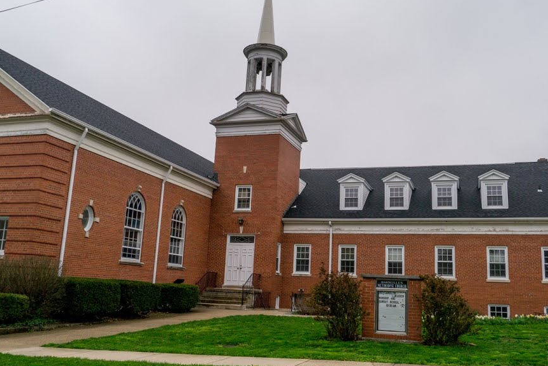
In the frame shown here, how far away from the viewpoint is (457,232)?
25.0 meters

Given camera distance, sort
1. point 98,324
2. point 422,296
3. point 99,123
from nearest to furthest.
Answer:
point 422,296, point 98,324, point 99,123

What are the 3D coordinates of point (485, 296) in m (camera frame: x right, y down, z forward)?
(9.52, 5.11, 23.94)

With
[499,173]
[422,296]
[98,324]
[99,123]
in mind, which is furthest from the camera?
[499,173]

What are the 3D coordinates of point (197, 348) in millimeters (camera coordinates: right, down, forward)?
(-1622, 3532, 11644)

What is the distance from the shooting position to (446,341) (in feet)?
40.0

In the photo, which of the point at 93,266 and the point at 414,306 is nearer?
the point at 414,306

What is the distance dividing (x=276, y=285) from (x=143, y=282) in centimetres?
871

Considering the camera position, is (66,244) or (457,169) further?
(457,169)

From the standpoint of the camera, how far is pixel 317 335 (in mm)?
13782

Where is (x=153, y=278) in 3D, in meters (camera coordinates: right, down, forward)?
(-5.00, 3.95, 22.65)

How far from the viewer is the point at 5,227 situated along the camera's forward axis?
17.7 metres

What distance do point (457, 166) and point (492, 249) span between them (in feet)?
21.0

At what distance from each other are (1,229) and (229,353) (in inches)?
416

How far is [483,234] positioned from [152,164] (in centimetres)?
1517

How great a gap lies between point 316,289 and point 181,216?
1280 cm

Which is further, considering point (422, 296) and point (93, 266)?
point (93, 266)

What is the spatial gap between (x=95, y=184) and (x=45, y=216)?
2.60 metres

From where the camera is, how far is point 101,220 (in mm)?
19791

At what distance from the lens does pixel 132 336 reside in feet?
45.4

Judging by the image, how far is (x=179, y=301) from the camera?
20.9m

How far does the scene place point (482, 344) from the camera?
492 inches

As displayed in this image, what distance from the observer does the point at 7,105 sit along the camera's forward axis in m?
18.4
